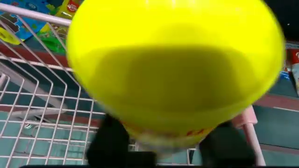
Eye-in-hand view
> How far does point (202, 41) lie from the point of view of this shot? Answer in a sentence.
Point (202, 41) appears at a camera distance of 0.051 m.
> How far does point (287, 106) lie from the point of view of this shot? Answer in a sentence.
Point (287, 106) appears at a camera distance of 0.447 m.
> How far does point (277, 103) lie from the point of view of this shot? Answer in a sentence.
Point (277, 103) appears at a camera distance of 0.438 m.
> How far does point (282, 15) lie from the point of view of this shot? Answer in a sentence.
Point (282, 15) appears at a camera distance of 0.521 m.
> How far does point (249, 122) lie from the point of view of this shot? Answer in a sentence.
Point (249, 122) appears at a camera distance of 0.174 m.
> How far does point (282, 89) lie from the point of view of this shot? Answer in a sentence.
Point (282, 89) appears at a camera distance of 0.439 m.
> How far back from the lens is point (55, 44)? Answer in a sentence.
The camera is separated from point (55, 44) by 0.388 m.
